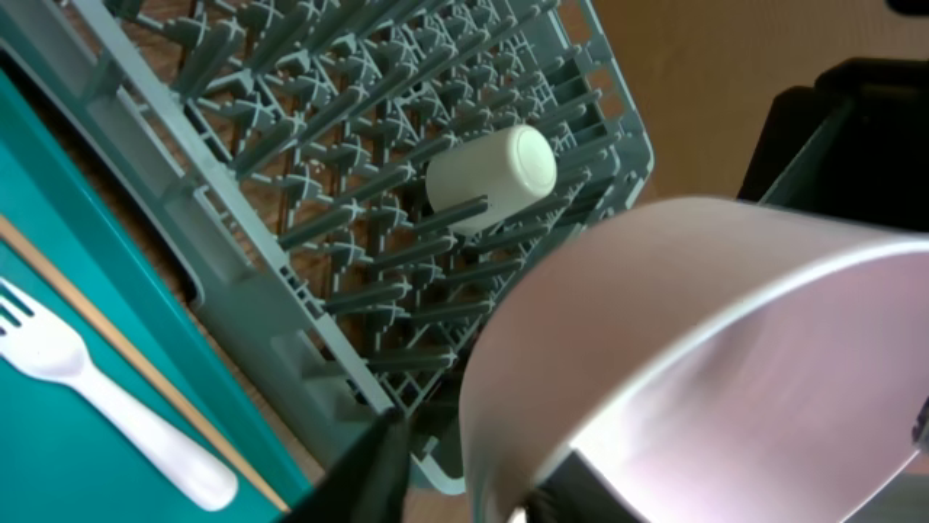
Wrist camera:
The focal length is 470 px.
**Question:** How far are the gripper fingertips from the thin wooden stick seen at (97, 317) (centimeters)?
**Answer:** The straight-line distance between the gripper tips and the thin wooden stick seen at (97, 317) is 23.3 centimeters.

**Question:** Camera distance of the white fork seen at (44, 349) (centimeters)?
**Answer:** The z-distance from the camera to the white fork seen at (44, 349) is 21.9 centimeters.

**Question:** For alignment with the white fork seen at (44, 349), is a rightward move of the end effector required? Write 1 for yes and 0 for no.
**Answer:** 0

